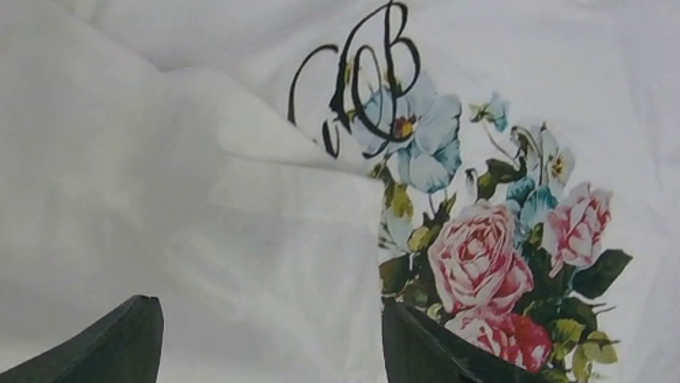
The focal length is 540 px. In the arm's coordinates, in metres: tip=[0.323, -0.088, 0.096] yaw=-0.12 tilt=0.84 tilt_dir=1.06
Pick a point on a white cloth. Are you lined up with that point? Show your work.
White cloth: pixel (559, 12)
Going straight down, the gripper lands at: (197, 269)
Error right in the picture ~ 0.193 m
Error up in the picture ~ 0.125 m
Picture right, in the arm's axes = (cos(yaw), sin(yaw)) = (cos(-0.12), sin(-0.12)) = (0.993, -0.120)
Picture up, in the arm's axes = (-sin(yaw), cos(yaw)) = (0.120, 0.993)
Move = error right * picture right + error up * picture up = 0.193 * (0.993, -0.120) + 0.125 * (0.120, 0.993) = (0.207, 0.101) m
Goal = tip + move = (0.323, -0.088) + (0.207, 0.101) = (0.530, 0.013) m
Length of the move = sqrt(0.207**2 + 0.101**2) = 0.230 m
Lined up (within 0.02 m)? 0.230 >= 0.02, so no
